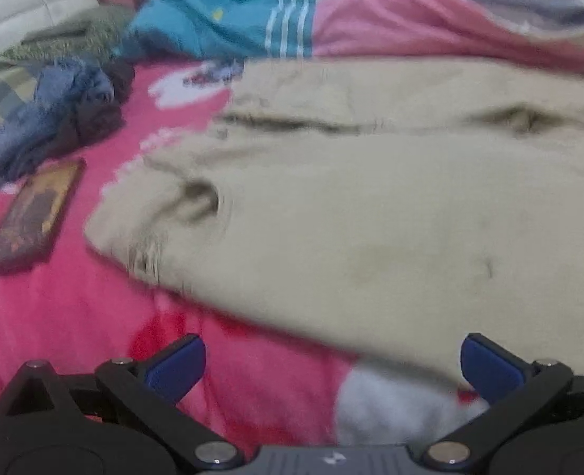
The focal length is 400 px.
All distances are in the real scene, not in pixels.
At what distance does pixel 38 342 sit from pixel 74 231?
0.337 feet

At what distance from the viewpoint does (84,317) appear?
0.225 meters

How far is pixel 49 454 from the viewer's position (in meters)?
0.054

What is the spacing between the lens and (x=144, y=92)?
57.5 centimetres

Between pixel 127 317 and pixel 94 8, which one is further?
pixel 94 8

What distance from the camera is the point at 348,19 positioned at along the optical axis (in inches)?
21.40

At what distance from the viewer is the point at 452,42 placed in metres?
0.512

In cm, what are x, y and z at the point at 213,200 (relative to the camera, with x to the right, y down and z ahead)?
(-5.3, -2.5, 26.3)

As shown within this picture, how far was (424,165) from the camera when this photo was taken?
274mm

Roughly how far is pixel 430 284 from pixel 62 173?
370 millimetres

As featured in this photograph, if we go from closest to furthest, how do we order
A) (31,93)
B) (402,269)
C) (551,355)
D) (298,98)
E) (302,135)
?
(551,355) → (402,269) → (302,135) → (298,98) → (31,93)

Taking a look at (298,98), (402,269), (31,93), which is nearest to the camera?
(402,269)

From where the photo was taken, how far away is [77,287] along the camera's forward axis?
241mm

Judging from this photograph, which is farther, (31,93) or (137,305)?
(31,93)

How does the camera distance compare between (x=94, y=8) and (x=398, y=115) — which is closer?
(x=398, y=115)

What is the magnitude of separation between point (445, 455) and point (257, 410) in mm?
140

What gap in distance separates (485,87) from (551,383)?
407mm

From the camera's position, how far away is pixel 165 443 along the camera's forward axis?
2.55 inches

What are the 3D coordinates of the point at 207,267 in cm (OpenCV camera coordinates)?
(-4.7, 1.6, 21.3)

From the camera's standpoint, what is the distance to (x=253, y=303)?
196 millimetres

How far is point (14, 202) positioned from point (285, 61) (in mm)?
392

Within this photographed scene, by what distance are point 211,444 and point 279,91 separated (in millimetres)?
436

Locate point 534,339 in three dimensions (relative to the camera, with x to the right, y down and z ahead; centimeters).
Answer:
(11.7, 4.9, 16.1)
